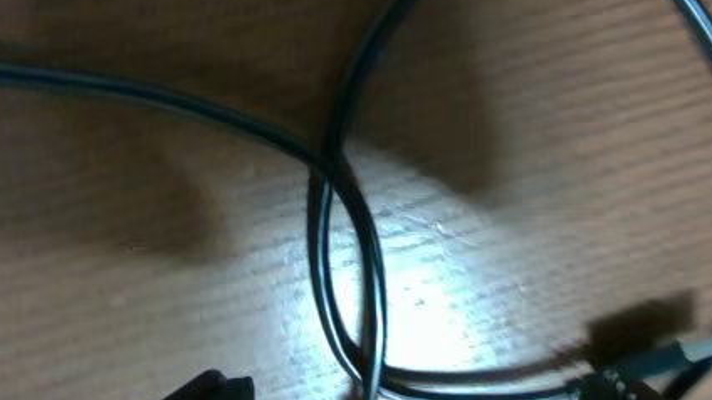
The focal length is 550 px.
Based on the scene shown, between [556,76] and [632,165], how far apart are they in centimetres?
3.0

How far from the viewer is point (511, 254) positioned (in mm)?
129

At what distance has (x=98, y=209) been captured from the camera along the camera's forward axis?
0.12 m

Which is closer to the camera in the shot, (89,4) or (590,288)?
(89,4)

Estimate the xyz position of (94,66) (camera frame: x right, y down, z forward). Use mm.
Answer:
(-48, -25, 108)

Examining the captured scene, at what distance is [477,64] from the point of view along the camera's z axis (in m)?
0.11

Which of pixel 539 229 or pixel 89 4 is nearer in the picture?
pixel 89 4

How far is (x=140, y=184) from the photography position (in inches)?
4.53

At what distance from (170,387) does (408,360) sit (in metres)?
0.06

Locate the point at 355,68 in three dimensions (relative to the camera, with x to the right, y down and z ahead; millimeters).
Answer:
(0, -27, 111)

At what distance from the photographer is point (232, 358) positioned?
129 mm

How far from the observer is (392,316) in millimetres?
130

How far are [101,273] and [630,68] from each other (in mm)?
123

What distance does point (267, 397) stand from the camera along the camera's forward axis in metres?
0.13

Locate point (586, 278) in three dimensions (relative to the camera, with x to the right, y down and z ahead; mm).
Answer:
(59, 20, 133)

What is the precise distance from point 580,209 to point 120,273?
104 millimetres

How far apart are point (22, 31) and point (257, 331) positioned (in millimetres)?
75

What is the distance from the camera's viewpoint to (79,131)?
0.364 feet

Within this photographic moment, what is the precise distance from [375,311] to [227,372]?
0.122ft

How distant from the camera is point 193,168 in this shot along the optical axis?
11.5 centimetres

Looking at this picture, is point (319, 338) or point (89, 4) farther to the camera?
point (319, 338)
